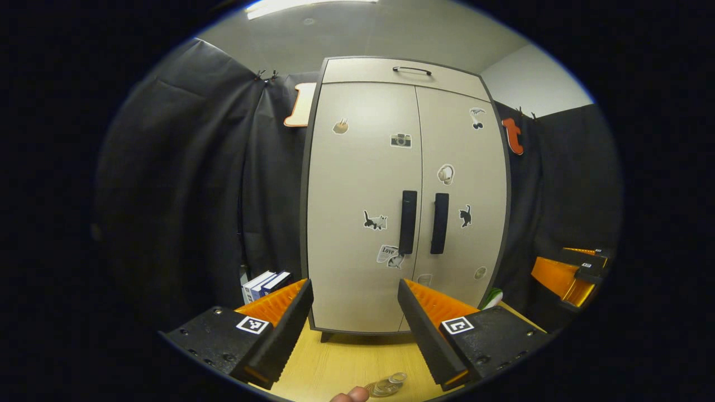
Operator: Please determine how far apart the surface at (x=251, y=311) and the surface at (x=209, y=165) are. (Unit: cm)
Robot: 70 cm
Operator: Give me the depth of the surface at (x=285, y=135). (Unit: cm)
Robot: 74 cm
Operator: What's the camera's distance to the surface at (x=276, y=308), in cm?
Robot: 9 cm
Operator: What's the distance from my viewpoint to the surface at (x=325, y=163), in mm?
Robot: 361 mm
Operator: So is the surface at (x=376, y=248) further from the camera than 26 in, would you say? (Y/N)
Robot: N
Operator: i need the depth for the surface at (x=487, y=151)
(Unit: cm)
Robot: 34 cm
